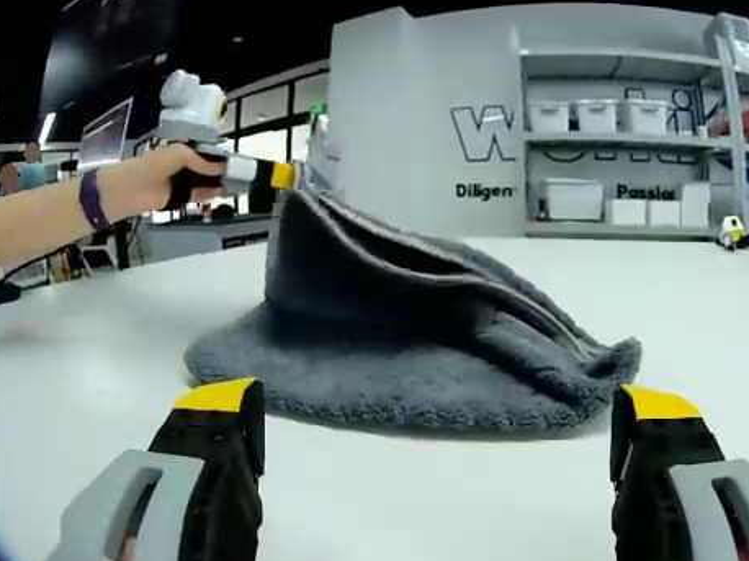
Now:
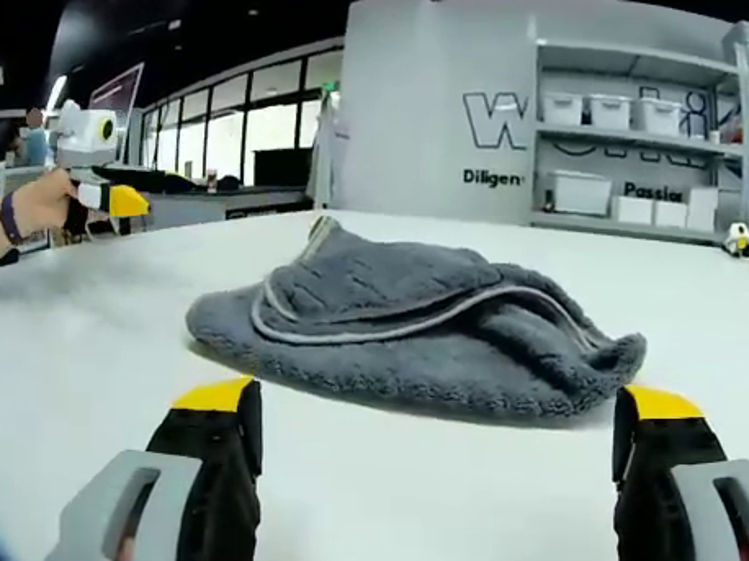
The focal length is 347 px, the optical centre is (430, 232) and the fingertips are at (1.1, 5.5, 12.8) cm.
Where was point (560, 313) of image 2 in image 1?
[554, 324]
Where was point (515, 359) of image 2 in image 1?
[516, 376]
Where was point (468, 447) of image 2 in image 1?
[469, 463]
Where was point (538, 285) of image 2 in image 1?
[532, 294]
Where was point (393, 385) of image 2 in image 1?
[399, 413]
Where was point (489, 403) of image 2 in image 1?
[496, 422]
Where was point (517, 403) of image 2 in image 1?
[522, 419]
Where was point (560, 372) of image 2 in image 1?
[560, 383]
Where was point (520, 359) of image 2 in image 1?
[520, 375]
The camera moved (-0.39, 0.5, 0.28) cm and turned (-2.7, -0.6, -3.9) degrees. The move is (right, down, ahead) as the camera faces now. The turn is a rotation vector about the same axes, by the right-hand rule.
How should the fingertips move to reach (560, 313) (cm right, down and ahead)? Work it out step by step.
Match in image 1: (554, 324)
Lens distortion: small
With the camera's turn undone = (554, 324) rotated by (2.7, 0.6, 3.9) degrees = (551, 315)
Shift in x = 551 - 560 = -9 px, too small to triangulate
Depth ≈ 24.6 cm
Right of the camera ≈ 9.8 cm
Down from the camera ≈ 6.2 cm
Offset = (right, down, depth) - fingertips = (9.8, 6.2, 24.6) - (1.1, 5.5, 12.8) = (8.7, 0.7, 11.8) cm
Between the fingers? no
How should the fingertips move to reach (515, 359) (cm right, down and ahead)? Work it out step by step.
Match in image 1: (516, 376)
Lens distortion: small
With the camera's turn undone = (516, 376) rotated by (2.7, 0.6, 3.9) degrees = (509, 363)
Shift in x = 509 - 515 = -6 px, too small to triangulate
Depth ≈ 20.6 cm
Right of the camera ≈ 5.4 cm
Down from the camera ≈ 8.1 cm
Offset = (right, down, depth) - fingertips = (5.4, 8.1, 20.6) - (1.1, 5.5, 12.8) = (4.3, 2.6, 7.8) cm
Between the fingers? no
